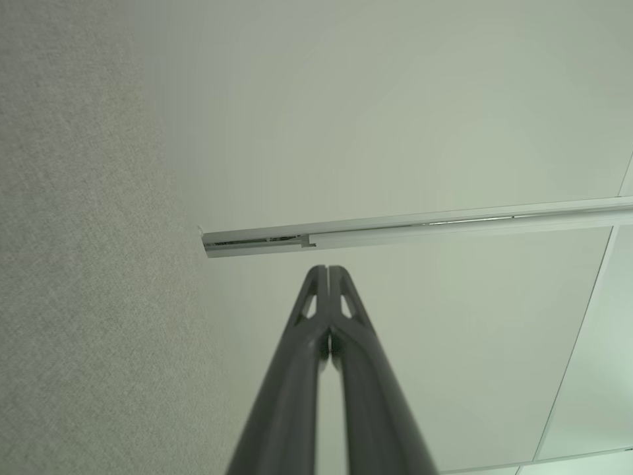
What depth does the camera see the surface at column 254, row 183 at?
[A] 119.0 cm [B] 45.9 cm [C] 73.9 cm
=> C
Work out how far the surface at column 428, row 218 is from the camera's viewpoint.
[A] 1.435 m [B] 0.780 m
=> B
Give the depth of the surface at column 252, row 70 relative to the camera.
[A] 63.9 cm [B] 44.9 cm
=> A
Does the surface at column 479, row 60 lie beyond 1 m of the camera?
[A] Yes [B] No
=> B
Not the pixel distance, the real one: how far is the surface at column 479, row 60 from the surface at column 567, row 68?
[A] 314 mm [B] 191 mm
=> B
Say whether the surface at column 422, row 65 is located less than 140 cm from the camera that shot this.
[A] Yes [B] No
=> A
